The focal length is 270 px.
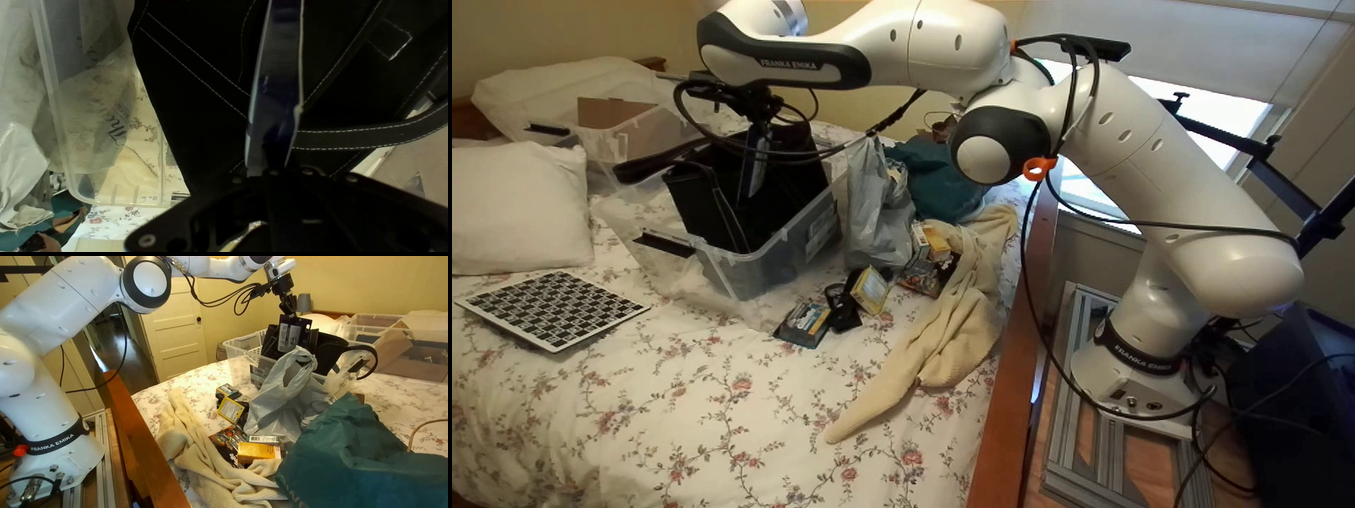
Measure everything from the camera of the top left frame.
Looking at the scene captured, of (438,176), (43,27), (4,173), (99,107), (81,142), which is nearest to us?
(43,27)

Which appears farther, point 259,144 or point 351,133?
point 351,133

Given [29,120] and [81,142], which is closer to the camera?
[29,120]

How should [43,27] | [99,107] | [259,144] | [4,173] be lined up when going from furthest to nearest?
[99,107] > [4,173] > [43,27] > [259,144]

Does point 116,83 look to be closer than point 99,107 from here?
No

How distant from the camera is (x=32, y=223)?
26.6 centimetres

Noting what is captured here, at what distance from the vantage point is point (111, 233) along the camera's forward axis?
87.3cm

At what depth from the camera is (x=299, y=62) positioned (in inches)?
4.96

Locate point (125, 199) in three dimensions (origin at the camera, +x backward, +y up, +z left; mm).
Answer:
(-375, -102, 137)

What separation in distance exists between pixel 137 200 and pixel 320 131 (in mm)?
269

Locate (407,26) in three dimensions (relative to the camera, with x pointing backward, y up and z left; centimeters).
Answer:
(-22.9, 8.6, -15.9)

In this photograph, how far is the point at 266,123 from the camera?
0.447 ft

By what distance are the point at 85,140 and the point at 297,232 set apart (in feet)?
1.138

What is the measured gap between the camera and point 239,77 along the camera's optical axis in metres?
0.323

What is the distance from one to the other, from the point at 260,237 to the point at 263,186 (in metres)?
0.034

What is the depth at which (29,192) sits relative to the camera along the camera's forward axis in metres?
0.231

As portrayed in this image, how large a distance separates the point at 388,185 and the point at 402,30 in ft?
0.602

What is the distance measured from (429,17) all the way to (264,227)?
229mm

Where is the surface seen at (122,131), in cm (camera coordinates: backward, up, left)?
(-45.7, -0.8, 17.2)

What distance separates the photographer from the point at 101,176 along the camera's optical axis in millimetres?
399

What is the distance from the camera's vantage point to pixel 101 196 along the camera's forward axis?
1.215 ft

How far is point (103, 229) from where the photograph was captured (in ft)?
2.777

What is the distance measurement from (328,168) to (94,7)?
0.309 meters
